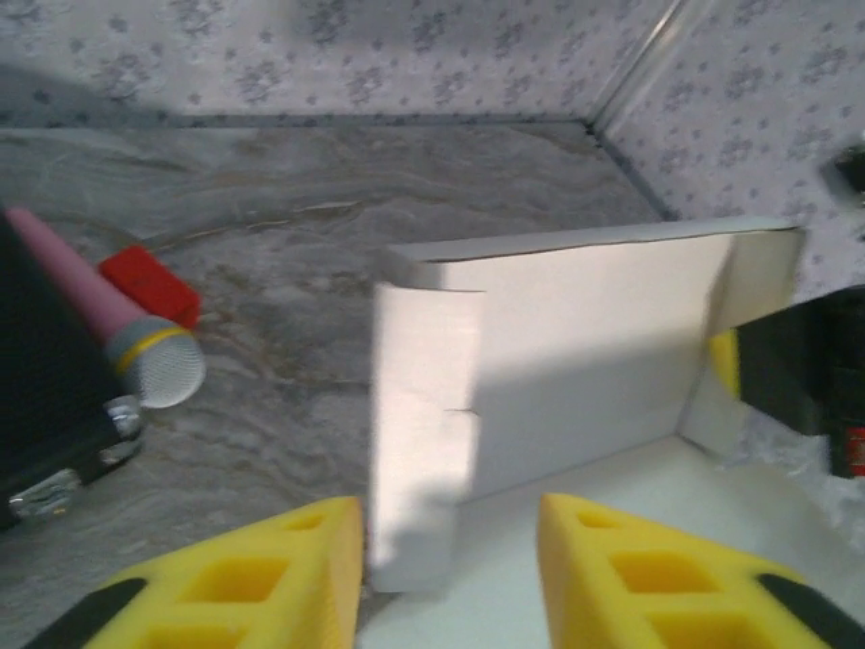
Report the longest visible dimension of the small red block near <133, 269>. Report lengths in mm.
67
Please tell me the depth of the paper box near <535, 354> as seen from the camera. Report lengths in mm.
225
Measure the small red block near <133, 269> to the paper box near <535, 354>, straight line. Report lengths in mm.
279
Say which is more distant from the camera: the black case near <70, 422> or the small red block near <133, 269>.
small red block
